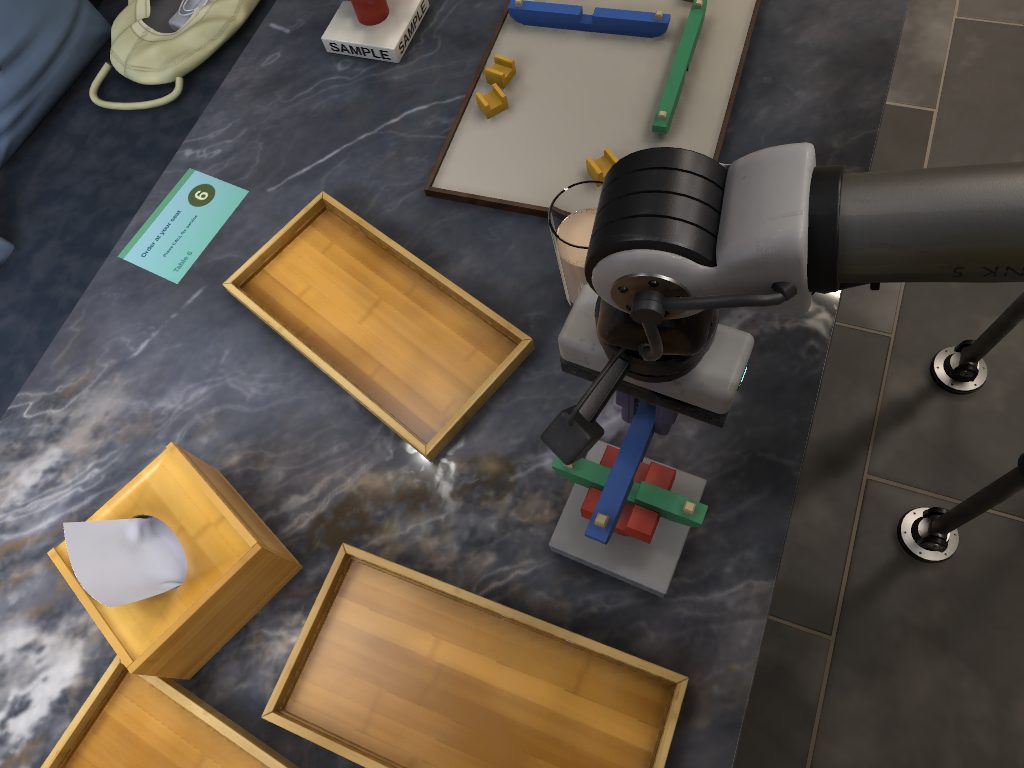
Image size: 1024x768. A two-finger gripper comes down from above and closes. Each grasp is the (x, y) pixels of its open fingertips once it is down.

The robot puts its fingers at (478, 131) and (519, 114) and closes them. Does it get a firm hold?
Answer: No

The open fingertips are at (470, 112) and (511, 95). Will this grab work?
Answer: Yes

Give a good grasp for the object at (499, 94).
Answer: [[473, 115], [510, 95]]

